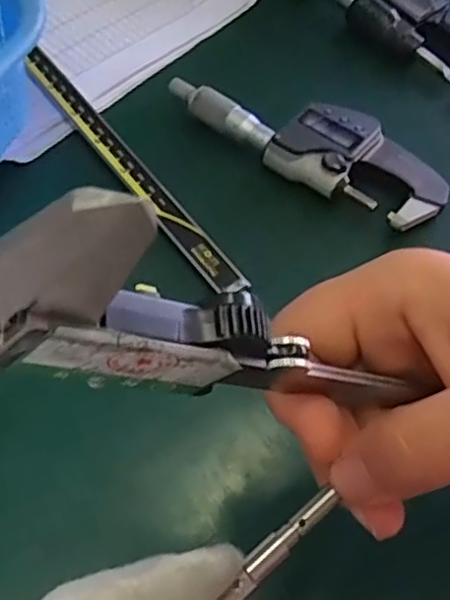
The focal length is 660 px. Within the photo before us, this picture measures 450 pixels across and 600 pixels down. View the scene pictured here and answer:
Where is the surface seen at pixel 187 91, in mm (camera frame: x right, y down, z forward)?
(-22, -120, 378)

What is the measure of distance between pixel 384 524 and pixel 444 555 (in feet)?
0.352

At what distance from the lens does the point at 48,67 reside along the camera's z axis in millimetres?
387

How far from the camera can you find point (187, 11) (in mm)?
428

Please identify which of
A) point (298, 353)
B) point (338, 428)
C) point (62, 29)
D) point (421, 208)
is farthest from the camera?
point (62, 29)

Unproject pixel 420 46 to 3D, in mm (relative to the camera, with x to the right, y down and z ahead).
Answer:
(121, -156, 413)

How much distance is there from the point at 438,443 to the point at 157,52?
32.7 cm

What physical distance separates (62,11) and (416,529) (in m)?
0.360

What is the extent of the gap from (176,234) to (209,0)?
0.189 meters

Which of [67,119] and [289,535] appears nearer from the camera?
[289,535]

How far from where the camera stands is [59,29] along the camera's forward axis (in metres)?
0.408

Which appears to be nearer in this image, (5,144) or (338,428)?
(338,428)

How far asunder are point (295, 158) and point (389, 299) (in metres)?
0.186

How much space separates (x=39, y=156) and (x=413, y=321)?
25.5 centimetres

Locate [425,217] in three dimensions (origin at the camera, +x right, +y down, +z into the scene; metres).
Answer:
(0.105, -0.043, 0.351)

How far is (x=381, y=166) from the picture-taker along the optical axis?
1.201 feet

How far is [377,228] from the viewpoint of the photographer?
13.82 inches

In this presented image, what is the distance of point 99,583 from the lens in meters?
0.164

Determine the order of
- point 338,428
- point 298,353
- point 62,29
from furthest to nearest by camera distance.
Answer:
point 62,29, point 338,428, point 298,353

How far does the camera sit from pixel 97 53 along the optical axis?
1.315ft

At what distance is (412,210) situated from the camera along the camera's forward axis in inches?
13.77

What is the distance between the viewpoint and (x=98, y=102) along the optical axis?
14.96 inches

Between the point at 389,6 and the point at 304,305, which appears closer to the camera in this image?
the point at 304,305
